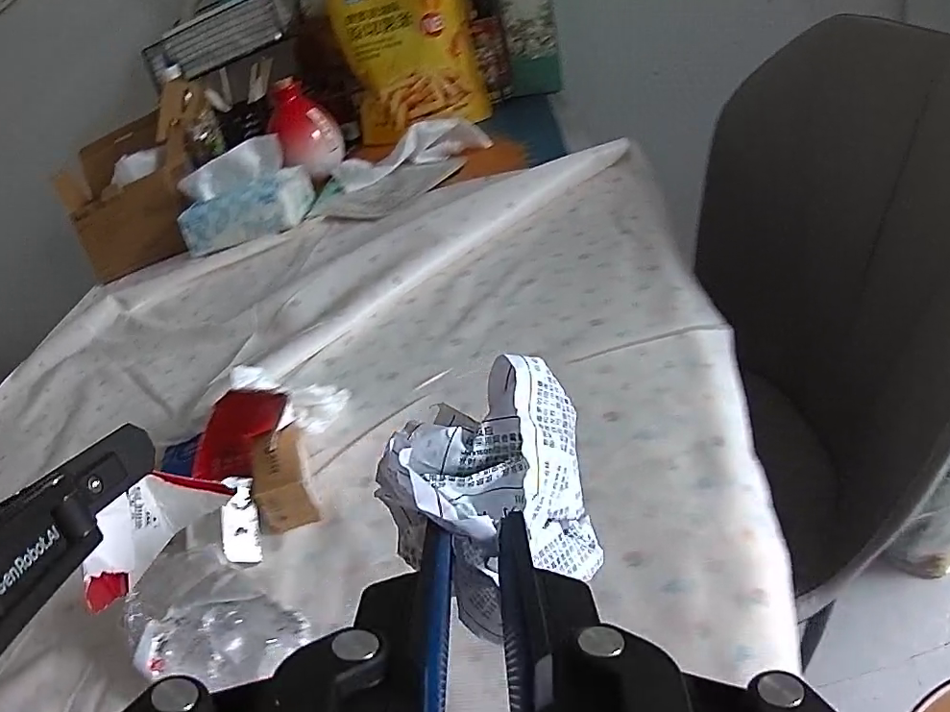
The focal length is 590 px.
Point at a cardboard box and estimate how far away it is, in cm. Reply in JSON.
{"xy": [283, 489], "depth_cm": 27.0}
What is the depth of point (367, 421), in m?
0.341
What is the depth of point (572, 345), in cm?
35.5
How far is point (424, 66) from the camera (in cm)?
74.3
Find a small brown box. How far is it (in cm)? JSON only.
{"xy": [129, 229], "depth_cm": 63.6}
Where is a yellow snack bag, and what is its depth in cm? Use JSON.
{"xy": [396, 8], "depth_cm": 69.7}
